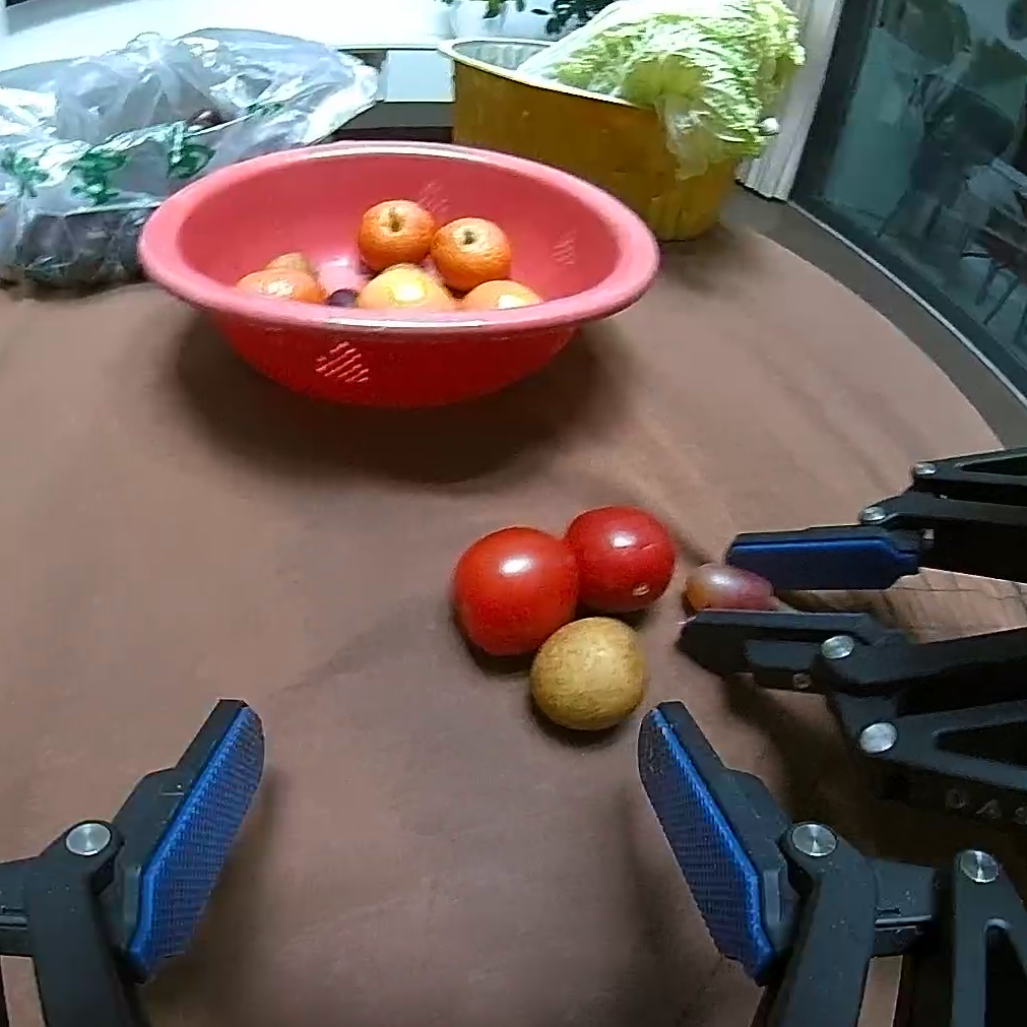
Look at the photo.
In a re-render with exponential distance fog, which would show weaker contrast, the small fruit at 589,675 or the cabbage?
The cabbage

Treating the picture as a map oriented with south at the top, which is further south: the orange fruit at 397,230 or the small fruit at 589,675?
The orange fruit

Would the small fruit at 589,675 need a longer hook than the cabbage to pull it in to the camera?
No

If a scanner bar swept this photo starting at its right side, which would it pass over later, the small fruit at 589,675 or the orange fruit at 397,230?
The orange fruit

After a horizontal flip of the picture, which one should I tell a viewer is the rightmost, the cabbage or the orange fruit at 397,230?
The orange fruit

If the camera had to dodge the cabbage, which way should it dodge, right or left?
Left

